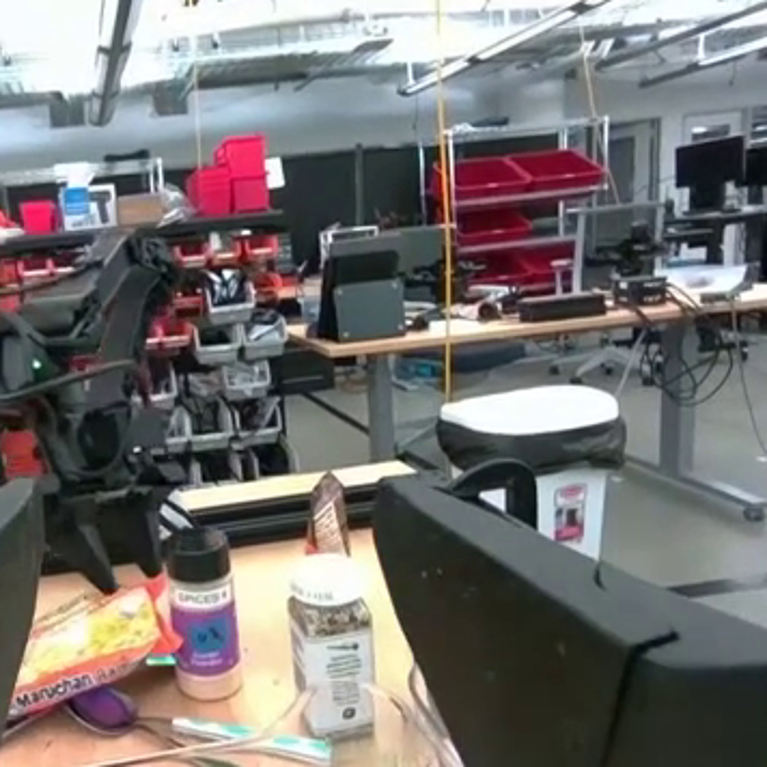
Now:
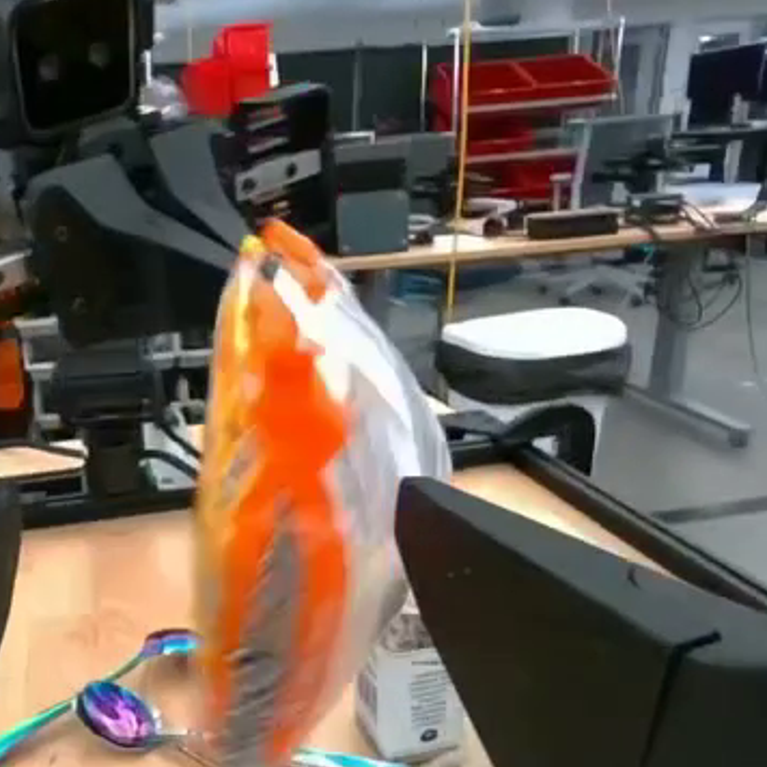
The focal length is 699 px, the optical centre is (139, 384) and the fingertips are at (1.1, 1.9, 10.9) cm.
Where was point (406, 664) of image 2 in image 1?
[322, 649]
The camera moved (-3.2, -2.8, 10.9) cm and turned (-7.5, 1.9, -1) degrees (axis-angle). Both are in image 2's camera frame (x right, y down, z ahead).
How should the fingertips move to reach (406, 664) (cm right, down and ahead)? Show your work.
In image 1: (322, 649)
Lens distortion: small
Corrected for the turn = (322, 649) rotated by (7.5, -1.9, 1) degrees = (287, 550)
Shift in x = 287 - 406 = -119 px
Pixels from centre = 287 - 139 = 148 px
Depth = (focal length × move right - pixels from centre × move ahead) / shift = (699 × (-3.2) - 148 × 10.9) / (-119) = (-2236.8 - 1613.2) / (-119) = -3850 / (-119) = 32.4 cm
Right of the camera ≈ 12.5 cm
Down from the camera ≈ 13.1 cm
Offset = (right, down, depth) - fingertips = (12.5, 13.1, 32.4) - (1.1, 1.9, 10.9) = (11.4, 11.2, 21.5) cm
Between the fingers? no
